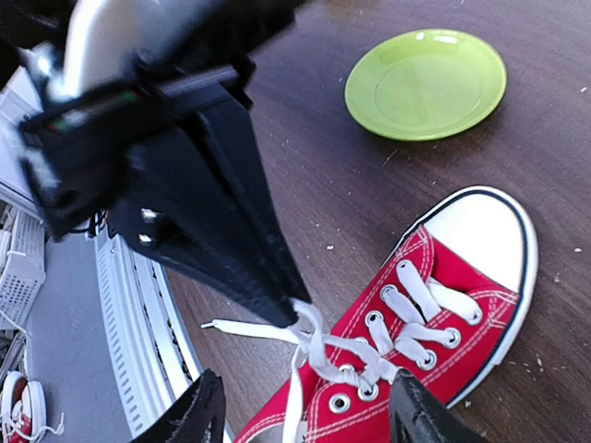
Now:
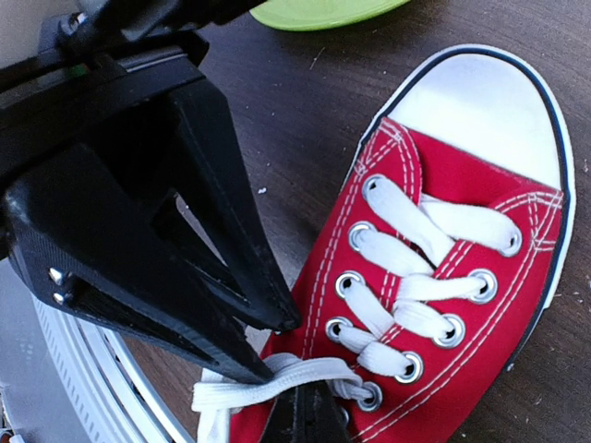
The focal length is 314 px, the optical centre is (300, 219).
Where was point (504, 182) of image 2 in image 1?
[480, 281]
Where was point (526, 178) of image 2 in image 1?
[494, 282]
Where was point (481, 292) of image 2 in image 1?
[450, 341]
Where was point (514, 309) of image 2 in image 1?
[469, 357]
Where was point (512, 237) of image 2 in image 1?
[476, 314]
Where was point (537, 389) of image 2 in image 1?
[484, 426]
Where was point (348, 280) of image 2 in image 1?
[374, 316]
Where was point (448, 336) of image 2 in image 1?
[425, 363]
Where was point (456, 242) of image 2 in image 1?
[442, 309]
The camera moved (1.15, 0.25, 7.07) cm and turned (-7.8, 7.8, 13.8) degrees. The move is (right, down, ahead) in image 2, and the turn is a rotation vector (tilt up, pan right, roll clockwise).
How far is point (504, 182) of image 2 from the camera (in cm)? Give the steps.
Same point in image 1: (480, 281)
Lens distortion: too large to triangulate
Estimated depth: about 8.2 cm
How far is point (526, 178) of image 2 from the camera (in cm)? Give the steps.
Same point in image 1: (494, 282)
Lens distortion: too large to triangulate
Estimated depth: about 7.9 cm
